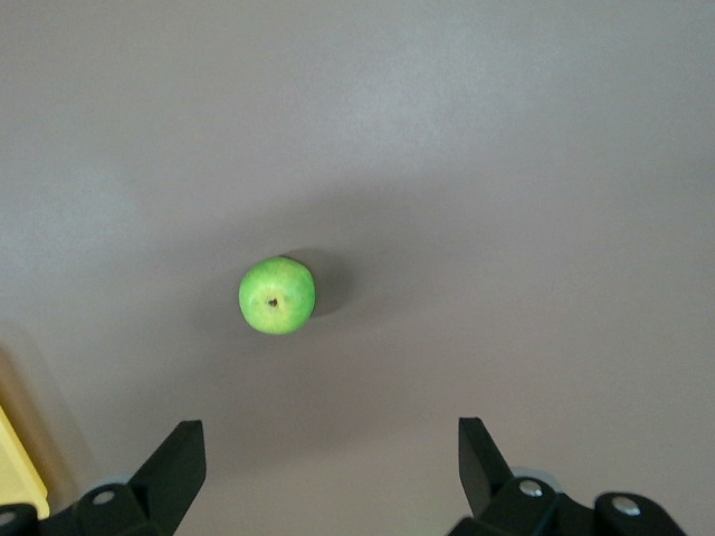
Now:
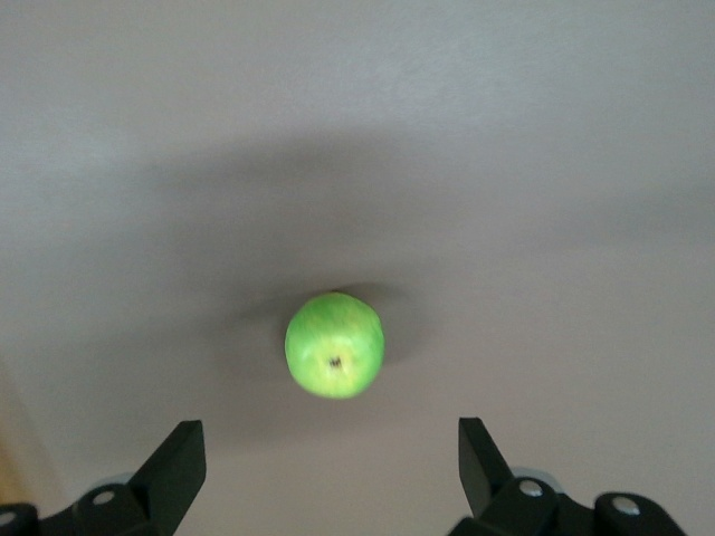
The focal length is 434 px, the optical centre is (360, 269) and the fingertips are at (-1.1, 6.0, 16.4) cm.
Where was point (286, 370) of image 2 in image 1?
[243, 319]
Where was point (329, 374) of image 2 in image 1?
[268, 312]
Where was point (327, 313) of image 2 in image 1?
[265, 267]
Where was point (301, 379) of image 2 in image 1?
[251, 320]
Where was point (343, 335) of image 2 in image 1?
[275, 281]
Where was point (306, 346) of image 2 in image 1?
[251, 293]
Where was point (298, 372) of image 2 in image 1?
[249, 315]
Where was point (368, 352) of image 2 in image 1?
[296, 292]
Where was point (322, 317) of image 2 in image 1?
[260, 271]
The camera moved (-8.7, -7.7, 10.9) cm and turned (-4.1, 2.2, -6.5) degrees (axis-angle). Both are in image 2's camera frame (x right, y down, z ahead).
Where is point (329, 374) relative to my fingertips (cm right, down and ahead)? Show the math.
In image 1: (268, 312)
Lens distortion: small
With the camera's turn undone = (268, 312) rotated by (4.1, -2.2, 6.5) degrees = (248, 269)
Shift in y = 269 − 374 = -105 px
Pixels from centre = 269 − 269 = 0 px
Depth = (focal length × move down − pixels from centre × move ahead) ÷ shift = (434 × (-7.7) − 0 × 10.9) ÷ (-105) = (-3341.8 − 0) ÷ (-105) = -3341.8 ÷ (-105) = 31.8 cm
Right of the camera = (x − centre x) × depth ÷ focal length = (329 − 360) × 31.8 ÷ 434 = -2.3 cm
Down from the camera = (y − centre y) × depth ÷ focal length = (374 − 269) × 31.8 ÷ 434 = 7.7 cm
Offset = (right, down, depth) − fingertips = (-2.3, 7.7, 31.8) − (-1.1, 6.0, 16.4) = (-1.2, 1.7, 15.4) cm
Is that point where the fingertips would close? no
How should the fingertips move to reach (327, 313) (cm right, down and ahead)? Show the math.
In image 1: (265, 267)
Lens distortion: small
With the camera's turn undone = (265, 267) rotated by (4.1, -2.2, 6.5) degrees = (250, 224)
Shift in y = 224 − 313 = -89 px
Pixels from centre = 224 − 269 = -45 px
Depth = (focal length × move down − pixels from centre × move ahead) ÷ shift = (434 × (-7.7) − (-45) × 10.9) ÷ (-89) = (-3341.8 − (-490.5)) ÷ (-89) = -2851.3 ÷ (-89) = 32.0 cm
Right of the camera = (x − centre x) × depth ÷ focal length = (327 − 360) × 32.0 ÷ 434 = -2.4 cm
Down from the camera = (y − centre y) × depth ÷ focal length = (313 − 269) × 32.0 ÷ 434 = 3.2 cm
Offset = (right, down, depth) − fingertips = (-2.4, 3.2, 32.0) − (-1.1, 6.0, 16.4) = (-1.3, -2.8, 15.6) cm
Is that point where the fingertips would close? no
